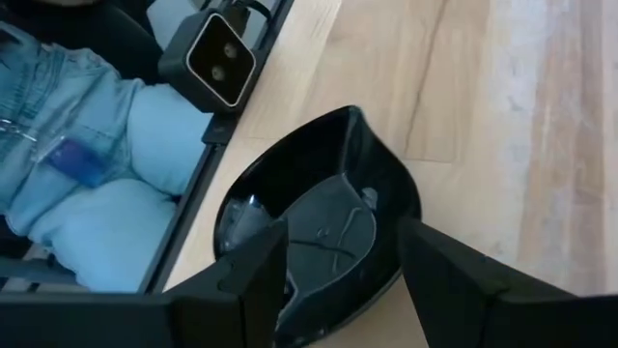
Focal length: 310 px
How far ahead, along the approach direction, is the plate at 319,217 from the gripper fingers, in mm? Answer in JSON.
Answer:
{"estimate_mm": 32}
